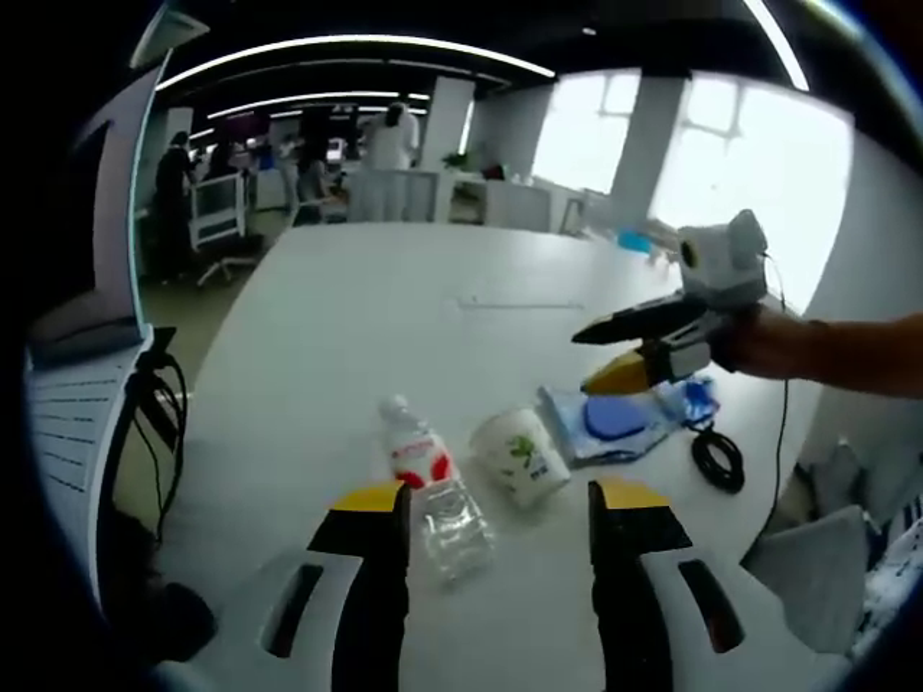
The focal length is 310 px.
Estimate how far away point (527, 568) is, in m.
0.22
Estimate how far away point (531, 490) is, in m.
0.24
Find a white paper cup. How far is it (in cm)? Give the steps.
Location: (511, 443)
Edges: (491, 473), (550, 437)
Apparent size = sqrt((550 - 491)**2 + (473 - 437)**2) = 69 px
Physical size ~ 6.2 cm
Depth = focal length * physical size / apparent size = 310 * 6.2 / 69 = 27.9 cm
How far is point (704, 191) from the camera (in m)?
1.87
